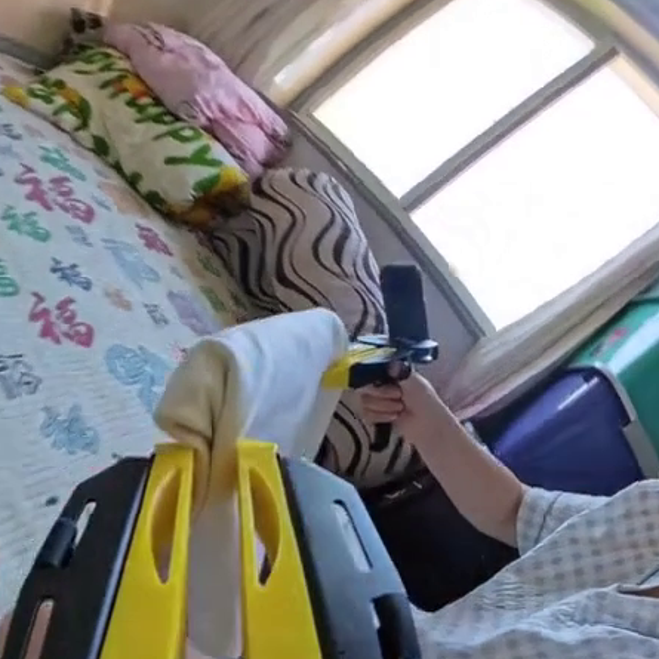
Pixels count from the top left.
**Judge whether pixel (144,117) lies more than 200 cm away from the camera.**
no

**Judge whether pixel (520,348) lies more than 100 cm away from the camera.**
yes

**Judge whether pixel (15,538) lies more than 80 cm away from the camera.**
no

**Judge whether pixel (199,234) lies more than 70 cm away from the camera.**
yes

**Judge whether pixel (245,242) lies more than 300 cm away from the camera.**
no

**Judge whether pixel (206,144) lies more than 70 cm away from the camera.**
yes

